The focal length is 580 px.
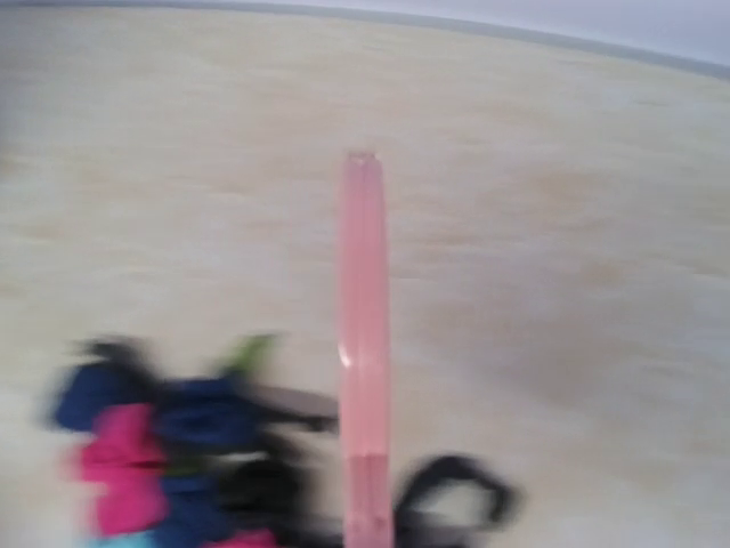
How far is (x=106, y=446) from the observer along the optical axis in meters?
0.31

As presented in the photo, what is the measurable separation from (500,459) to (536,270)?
0.426 feet

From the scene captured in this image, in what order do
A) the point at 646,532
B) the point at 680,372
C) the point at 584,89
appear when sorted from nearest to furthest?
the point at 646,532, the point at 680,372, the point at 584,89

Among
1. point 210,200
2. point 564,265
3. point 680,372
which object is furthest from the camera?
point 210,200

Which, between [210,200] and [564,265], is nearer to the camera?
[564,265]

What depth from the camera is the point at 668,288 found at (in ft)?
1.21

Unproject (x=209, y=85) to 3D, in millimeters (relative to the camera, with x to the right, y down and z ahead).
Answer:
(-128, -161, 474)

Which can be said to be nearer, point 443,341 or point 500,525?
point 500,525

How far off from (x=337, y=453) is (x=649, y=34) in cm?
47.3

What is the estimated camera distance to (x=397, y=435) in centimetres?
32.5

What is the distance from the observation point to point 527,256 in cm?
38.3

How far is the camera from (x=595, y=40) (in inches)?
20.11

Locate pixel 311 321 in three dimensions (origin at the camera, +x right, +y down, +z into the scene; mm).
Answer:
(-30, 29, 361)

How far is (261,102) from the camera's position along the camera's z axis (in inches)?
18.15

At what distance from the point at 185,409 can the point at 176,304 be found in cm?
7.8

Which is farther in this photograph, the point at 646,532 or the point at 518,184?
the point at 518,184

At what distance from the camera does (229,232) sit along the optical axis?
396 mm

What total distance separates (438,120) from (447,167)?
4.8cm

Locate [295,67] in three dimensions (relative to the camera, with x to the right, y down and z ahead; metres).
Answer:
(-0.054, -0.177, 0.482)

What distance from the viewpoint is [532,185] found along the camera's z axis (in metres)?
0.41

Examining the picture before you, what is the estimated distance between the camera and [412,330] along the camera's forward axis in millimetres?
357

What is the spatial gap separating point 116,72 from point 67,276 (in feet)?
0.71

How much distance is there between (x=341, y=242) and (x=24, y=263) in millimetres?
231
